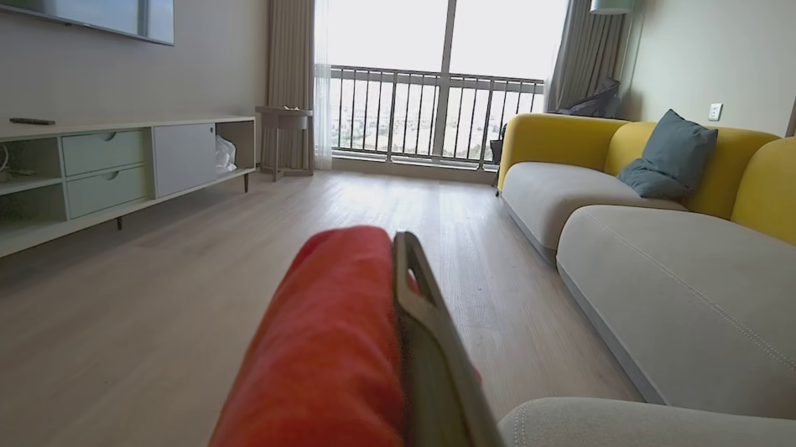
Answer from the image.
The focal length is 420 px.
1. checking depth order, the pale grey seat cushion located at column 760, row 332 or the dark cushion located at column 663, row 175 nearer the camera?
the pale grey seat cushion
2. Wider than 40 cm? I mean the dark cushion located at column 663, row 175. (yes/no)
no
